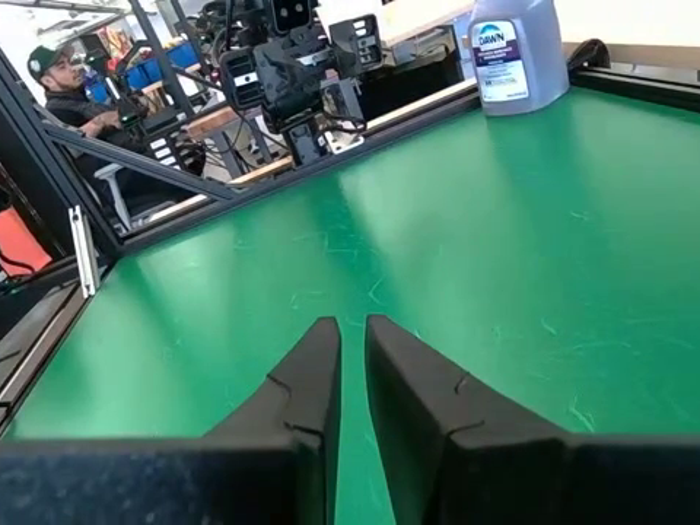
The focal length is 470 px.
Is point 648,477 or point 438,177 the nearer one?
point 648,477

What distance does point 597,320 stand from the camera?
0.306 m

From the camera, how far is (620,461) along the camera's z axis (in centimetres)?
3.7

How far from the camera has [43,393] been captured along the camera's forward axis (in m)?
0.463

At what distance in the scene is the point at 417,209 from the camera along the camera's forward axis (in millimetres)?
524

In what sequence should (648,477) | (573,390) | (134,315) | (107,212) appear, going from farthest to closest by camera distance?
(107,212)
(134,315)
(573,390)
(648,477)

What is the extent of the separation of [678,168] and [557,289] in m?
0.179

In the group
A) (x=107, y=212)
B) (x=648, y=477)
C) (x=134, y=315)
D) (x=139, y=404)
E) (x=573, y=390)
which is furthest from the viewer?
(x=107, y=212)

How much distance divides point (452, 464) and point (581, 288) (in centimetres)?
30.9

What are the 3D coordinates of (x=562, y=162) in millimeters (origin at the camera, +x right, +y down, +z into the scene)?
(214, -102, 503)

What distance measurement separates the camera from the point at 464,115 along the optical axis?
74.7 centimetres

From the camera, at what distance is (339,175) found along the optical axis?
719mm

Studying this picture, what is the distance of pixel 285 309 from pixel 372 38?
32.9 cm

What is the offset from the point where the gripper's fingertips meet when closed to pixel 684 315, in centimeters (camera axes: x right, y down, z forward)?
(19.1, 1.2, 17.9)

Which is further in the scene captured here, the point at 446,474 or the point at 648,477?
the point at 446,474

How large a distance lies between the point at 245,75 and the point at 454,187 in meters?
0.266

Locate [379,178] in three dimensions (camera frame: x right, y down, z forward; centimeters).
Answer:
(3.9, -11.4, 65.0)

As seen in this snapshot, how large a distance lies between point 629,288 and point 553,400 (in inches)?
4.10

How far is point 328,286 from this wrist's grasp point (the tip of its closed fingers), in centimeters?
34.1

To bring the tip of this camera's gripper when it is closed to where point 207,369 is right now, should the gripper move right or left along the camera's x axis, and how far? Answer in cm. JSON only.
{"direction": "left", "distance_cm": 12.3}

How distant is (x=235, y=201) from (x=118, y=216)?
209mm

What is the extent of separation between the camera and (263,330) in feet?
1.387

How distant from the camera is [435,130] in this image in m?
0.735

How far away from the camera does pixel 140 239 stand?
0.762 metres

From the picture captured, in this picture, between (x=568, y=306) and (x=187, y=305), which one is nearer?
(x=568, y=306)

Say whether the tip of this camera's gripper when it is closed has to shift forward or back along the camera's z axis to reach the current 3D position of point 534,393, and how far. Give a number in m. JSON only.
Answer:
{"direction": "forward", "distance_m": 0.166}

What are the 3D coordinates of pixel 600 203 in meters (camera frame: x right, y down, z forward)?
(0.206, -0.049, 0.412)
